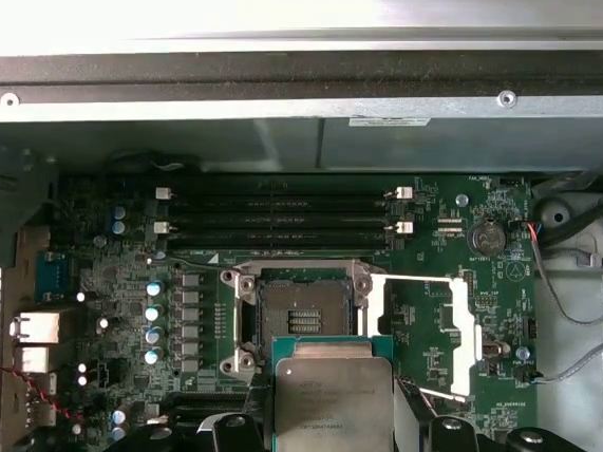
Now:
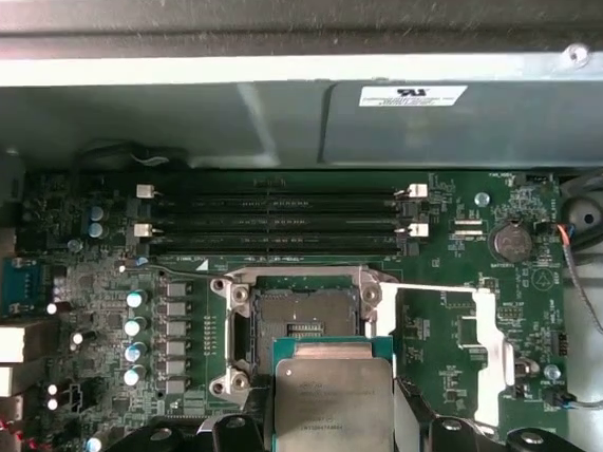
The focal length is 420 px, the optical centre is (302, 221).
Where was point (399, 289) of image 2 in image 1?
[387, 280]
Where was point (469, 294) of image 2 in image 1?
[447, 283]
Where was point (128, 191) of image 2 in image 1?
[146, 192]
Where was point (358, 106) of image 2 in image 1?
[348, 126]
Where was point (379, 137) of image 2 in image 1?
[368, 148]
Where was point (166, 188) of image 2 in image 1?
[181, 190]
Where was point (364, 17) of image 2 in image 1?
[348, 70]
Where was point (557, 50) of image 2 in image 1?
[492, 95]
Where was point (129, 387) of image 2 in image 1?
[149, 366]
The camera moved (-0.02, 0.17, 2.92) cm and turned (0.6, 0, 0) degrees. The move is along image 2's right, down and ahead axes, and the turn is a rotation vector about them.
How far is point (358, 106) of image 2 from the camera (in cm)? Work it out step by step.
In image 1: (348, 126)
Lens distortion: small
Corrected for the turn = (348, 126) rotated by (-0.6, 0, 0) degrees = (348, 131)
Disparity in y = 131 − 106 = 25 px
Pixels from centre = 131 − 221 = -90 px
Depth = (focal length × move down − pixels from centre × move ahead) / disparity = (420 × 0.17 − (-90) × 2.92) / 25 = (71.4 − (-262.8)) / 25 = 334.2 / 25 = 13.4 cm
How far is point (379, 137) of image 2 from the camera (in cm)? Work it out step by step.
In image 1: (368, 148)
Lens distortion: small
Corrected for the turn = (368, 148) rotated by (-0.6, 0, 0) degrees = (368, 153)
Disparity in y = 153 − 137 = 16 px
Pixels from centre = 153 − 221 = -68 px
Depth = (focal length × move down − pixels from centre × move ahead) / disparity = (420 × 0.17 − (-68) × 2.92) / 16 = (71.4 − (-198.56)) / 16 = 269.96 / 16 = 16.9 cm
